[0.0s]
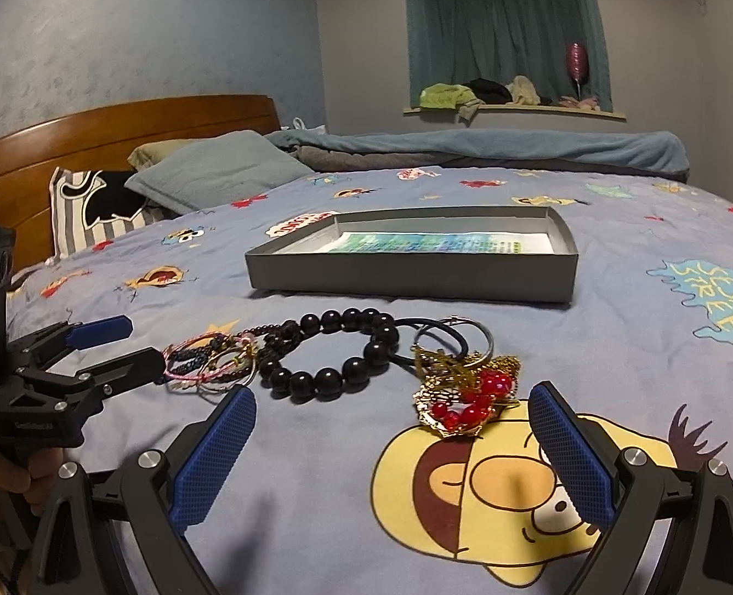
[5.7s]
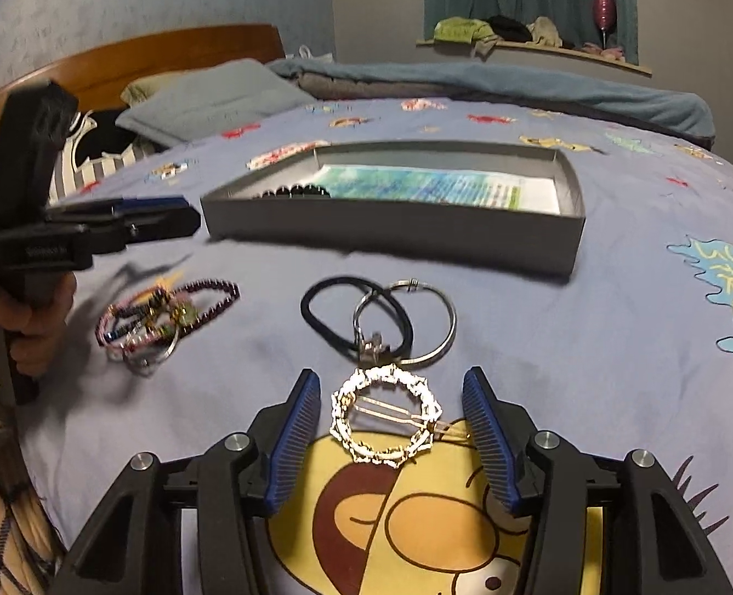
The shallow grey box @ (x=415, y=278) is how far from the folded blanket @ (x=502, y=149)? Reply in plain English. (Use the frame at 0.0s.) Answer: Measured in 3D, the distance from the folded blanket @ (x=502, y=149) to the shallow grey box @ (x=415, y=278) is 3.6 feet.
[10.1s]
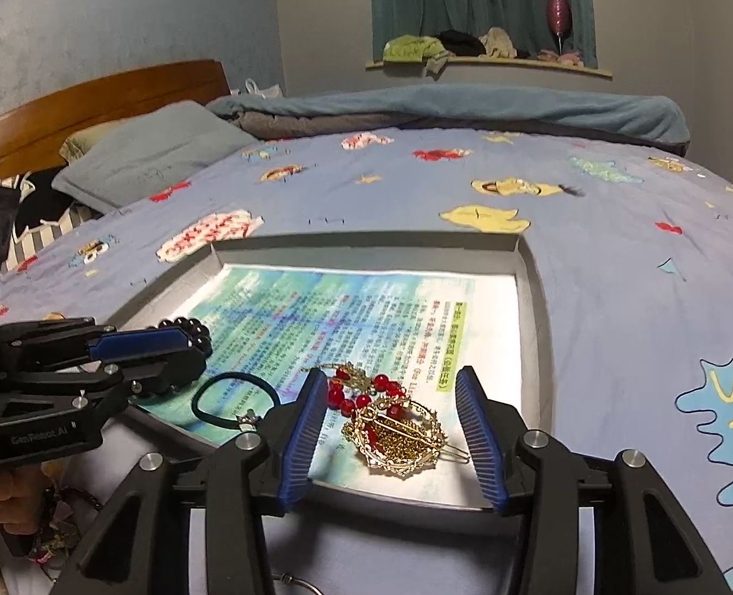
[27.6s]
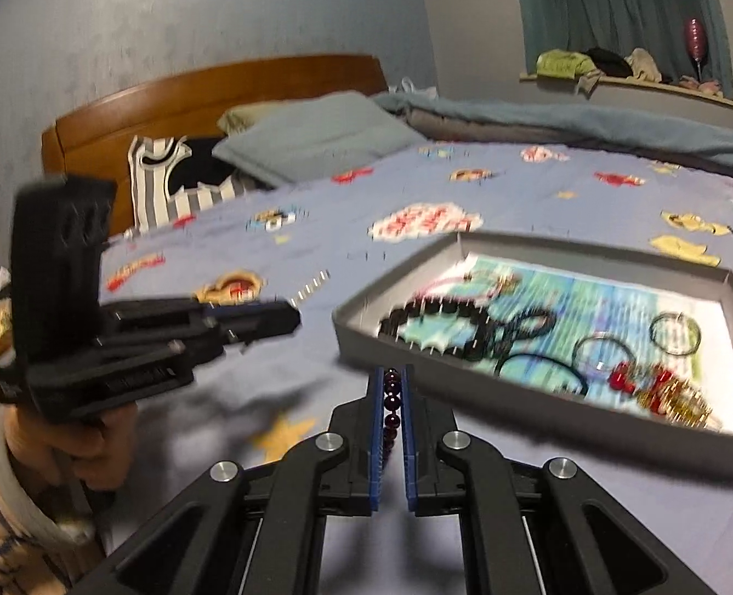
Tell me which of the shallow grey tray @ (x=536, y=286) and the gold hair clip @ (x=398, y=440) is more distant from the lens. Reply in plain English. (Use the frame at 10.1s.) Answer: Comparing the gold hair clip @ (x=398, y=440) and the shallow grey tray @ (x=536, y=286), the more distant object is the shallow grey tray.
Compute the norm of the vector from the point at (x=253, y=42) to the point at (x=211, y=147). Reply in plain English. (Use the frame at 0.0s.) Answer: The distance separating the point at (x=253, y=42) and the point at (x=211, y=147) is roughly 3.6 feet.
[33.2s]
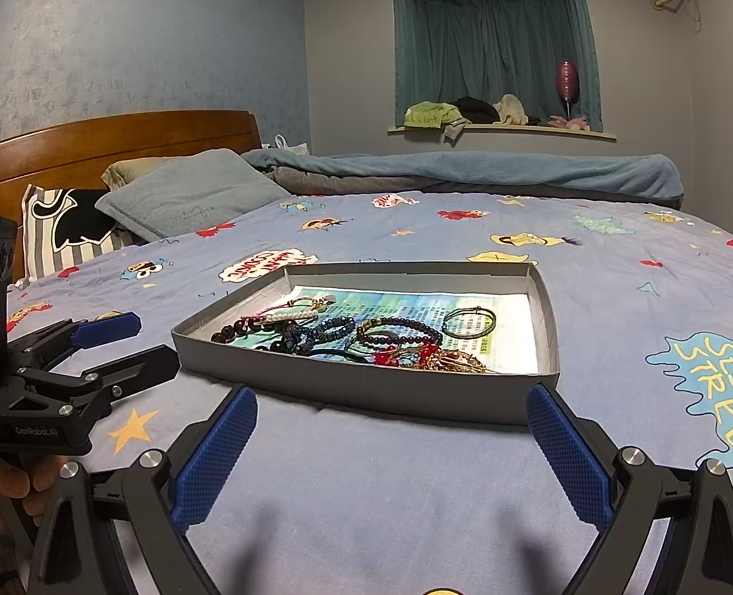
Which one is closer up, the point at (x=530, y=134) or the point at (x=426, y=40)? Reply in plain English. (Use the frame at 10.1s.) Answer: Between the point at (x=426, y=40) and the point at (x=530, y=134), the nearer to the camera turns out to be the point at (x=530, y=134).
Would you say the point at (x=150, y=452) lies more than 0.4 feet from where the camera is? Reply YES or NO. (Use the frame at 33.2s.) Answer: NO.
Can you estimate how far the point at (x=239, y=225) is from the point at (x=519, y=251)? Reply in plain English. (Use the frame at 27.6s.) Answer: Measured in 3D, the distance from the point at (x=519, y=251) to the point at (x=239, y=225) is 1.8 feet.
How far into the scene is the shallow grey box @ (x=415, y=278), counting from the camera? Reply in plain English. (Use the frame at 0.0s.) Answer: The shallow grey box @ (x=415, y=278) lies at roughly 0.8 feet from the camera.
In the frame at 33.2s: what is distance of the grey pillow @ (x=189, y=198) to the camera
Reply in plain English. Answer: The grey pillow @ (x=189, y=198) appears at a camera distance of 3.1 feet.
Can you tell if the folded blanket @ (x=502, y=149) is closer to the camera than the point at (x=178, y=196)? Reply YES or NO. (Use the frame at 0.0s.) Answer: NO.
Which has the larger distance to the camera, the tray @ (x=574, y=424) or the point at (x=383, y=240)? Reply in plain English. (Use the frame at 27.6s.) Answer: Of the pair the tray @ (x=574, y=424) and the point at (x=383, y=240), the one farther out is the point at (x=383, y=240).
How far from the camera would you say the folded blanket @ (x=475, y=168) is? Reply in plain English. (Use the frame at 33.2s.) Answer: Along the camera's viewing axis, the folded blanket @ (x=475, y=168) is 3.6 feet out.
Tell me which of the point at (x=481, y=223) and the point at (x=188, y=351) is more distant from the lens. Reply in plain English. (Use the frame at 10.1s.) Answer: Ranking the point at (x=481, y=223) and the point at (x=188, y=351) by depth, the farther comes out as the point at (x=481, y=223).
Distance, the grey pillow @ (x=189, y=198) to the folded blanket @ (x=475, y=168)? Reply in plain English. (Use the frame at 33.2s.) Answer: A string stretched from the grey pillow @ (x=189, y=198) to the folded blanket @ (x=475, y=168) would measure 3.2 feet.
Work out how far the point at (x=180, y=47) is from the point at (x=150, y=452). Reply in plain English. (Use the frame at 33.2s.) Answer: As the crow flies, the point at (x=180, y=47) to the point at (x=150, y=452) is 6.5 feet.
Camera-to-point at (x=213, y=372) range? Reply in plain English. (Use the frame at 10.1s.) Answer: The camera sees the point at (x=213, y=372) at a depth of 0.6 feet.
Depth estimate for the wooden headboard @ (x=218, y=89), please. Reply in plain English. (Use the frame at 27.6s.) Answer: Measured from the camera, the wooden headboard @ (x=218, y=89) is 3.5 feet away.
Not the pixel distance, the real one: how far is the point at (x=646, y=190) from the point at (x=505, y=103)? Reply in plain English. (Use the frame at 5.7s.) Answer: A straight line from the point at (x=646, y=190) to the point at (x=505, y=103) would be 2.9 feet long.
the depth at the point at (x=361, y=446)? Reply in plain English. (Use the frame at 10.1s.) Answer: The camera sees the point at (x=361, y=446) at a depth of 0.4 feet.
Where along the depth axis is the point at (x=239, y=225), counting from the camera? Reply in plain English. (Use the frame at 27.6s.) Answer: The point at (x=239, y=225) has a depth from the camera of 2.1 feet.
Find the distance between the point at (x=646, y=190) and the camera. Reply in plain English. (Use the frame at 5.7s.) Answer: The point at (x=646, y=190) sits 0.9 feet from the camera.
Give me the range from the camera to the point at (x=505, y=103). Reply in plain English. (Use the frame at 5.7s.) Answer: The camera sees the point at (x=505, y=103) at a depth of 3.1 feet.
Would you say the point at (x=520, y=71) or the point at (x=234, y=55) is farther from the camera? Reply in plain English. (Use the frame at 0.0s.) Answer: Between the point at (x=520, y=71) and the point at (x=234, y=55), the more distant from the lens is the point at (x=520, y=71).
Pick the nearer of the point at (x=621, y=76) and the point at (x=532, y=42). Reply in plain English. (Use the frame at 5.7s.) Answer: Comparing the point at (x=621, y=76) with the point at (x=532, y=42), the nearer to the camera is the point at (x=621, y=76).
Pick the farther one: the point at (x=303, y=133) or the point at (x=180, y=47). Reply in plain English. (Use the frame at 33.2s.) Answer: Of the point at (x=303, y=133) and the point at (x=180, y=47), the more distant from the viewpoint is the point at (x=303, y=133).
